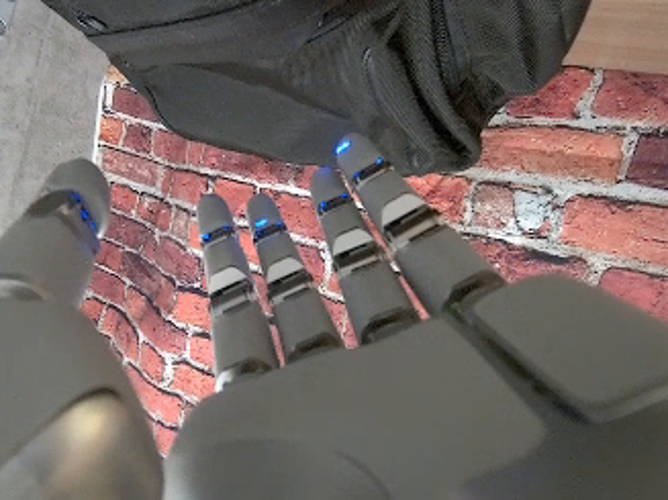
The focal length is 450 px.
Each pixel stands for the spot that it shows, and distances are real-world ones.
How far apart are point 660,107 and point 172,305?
30.20 inches

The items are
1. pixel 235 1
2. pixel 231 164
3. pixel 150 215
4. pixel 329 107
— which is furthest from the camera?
pixel 150 215

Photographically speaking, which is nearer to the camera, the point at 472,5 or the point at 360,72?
the point at 472,5

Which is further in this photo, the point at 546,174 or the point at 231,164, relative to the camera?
the point at 231,164

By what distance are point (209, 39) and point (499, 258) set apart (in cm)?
48.5

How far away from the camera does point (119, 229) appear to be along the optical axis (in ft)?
3.423

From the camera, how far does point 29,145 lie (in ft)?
2.949

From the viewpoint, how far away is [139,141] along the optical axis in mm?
998

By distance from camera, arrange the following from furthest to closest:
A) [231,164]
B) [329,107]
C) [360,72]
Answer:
[231,164], [329,107], [360,72]

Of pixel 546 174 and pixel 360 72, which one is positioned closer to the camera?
pixel 360 72

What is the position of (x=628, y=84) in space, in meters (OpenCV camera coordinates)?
(0.323, -0.172, 0.574)

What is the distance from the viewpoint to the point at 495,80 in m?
0.255

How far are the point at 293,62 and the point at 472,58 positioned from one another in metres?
0.093

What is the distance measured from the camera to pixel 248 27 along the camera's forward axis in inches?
8.70

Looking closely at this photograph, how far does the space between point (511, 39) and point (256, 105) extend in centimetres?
18.1

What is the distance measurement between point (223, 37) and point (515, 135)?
1.568 feet

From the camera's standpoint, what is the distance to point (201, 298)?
2.713 ft

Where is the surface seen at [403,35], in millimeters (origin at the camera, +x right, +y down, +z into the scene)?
(32, -96, 228)

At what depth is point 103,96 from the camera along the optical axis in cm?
101.0

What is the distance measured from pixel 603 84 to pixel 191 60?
503 millimetres

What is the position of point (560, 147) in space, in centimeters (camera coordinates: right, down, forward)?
(26.4, -11.3, 59.8)

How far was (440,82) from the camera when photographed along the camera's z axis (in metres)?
0.237

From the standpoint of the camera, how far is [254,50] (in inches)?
9.46
